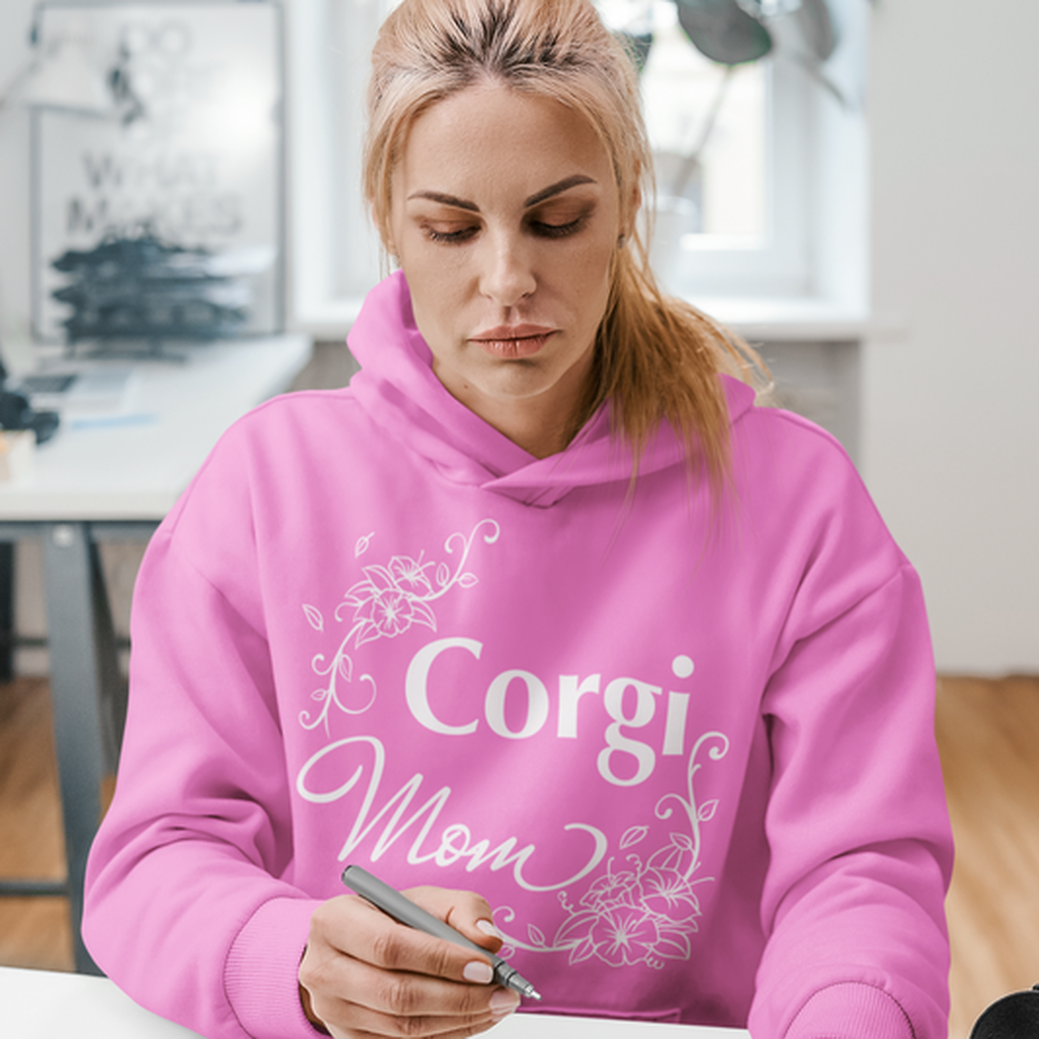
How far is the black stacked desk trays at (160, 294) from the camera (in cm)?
217.0
